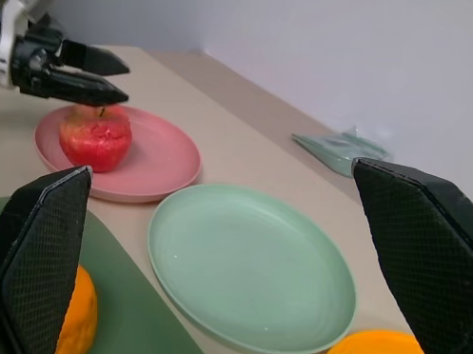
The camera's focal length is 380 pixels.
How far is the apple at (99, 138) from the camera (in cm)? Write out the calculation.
Actual span: about 7.8 cm
Opposite edges: (59, 138), (131, 138)
Apparent span = 131 - 59 = 72 px
Distance = focal length * actual span / apparent span = 380 * 7.8 / 72 = 41.2 cm
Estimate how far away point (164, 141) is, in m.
0.51
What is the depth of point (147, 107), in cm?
60.5
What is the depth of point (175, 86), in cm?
72.2
